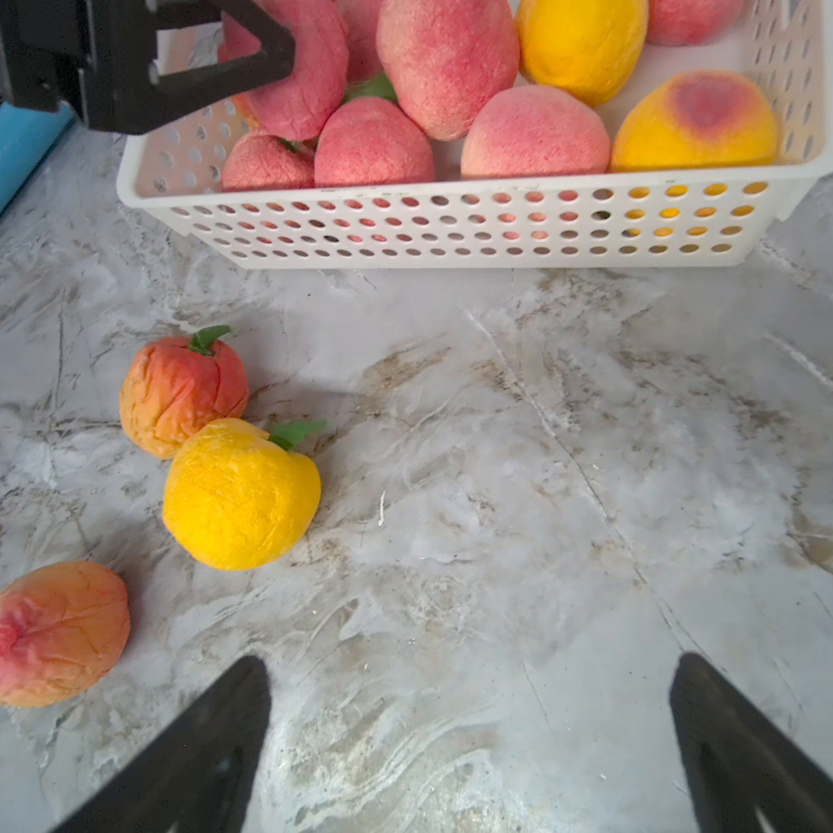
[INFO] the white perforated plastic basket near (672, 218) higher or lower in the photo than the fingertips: higher
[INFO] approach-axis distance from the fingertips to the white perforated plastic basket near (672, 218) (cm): 16.3
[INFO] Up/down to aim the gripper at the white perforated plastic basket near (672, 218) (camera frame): up
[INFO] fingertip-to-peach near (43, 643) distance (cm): 25.6
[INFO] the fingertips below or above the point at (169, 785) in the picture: above
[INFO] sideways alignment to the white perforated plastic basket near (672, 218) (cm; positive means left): -8.9
